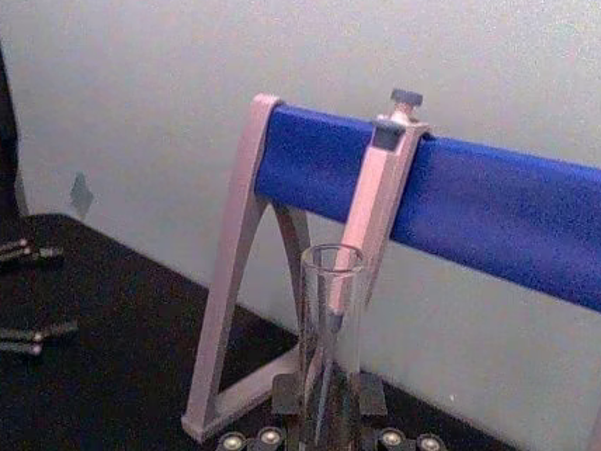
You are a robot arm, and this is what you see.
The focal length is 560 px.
**Question:** Give the depth of the surface at <6, 233> relative to the camera. Give it in centimetres. Answer in a sentence.
**Answer:** I'd estimate 82.3 cm.

**Question:** How far off is the surface at <41, 443> from whoever took this picture in centimetres? Tell me briefly.
**Answer:** Roughly 44.0 cm from the viewpoint.

**Question:** The surface at <98, 252> is how far from the camera in centimetres? Tell me briefly.
**Answer:** 77.7 cm, roughly.

**Question:** Which one is closer to the lens, the surface at <558, 441> or the surface at <193, 358>, in this image? Tell me briefly.
**Answer:** Going with the surface at <558, 441>.

**Question:** For this image, determine the depth of the surface at <176, 402>. Give it in centimetres. Tell me briefly.
**Answer:** Estimated at 49.6 cm.

